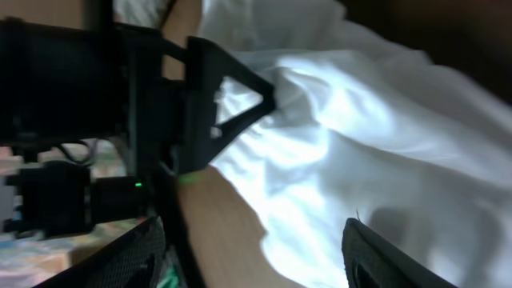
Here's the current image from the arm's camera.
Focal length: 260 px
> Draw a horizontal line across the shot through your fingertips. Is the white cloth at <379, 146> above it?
yes
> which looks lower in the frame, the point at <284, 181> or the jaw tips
the jaw tips
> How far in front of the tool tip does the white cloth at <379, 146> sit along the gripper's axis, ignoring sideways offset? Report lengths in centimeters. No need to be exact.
5
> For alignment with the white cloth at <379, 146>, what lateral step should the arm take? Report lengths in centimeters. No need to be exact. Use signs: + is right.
+7
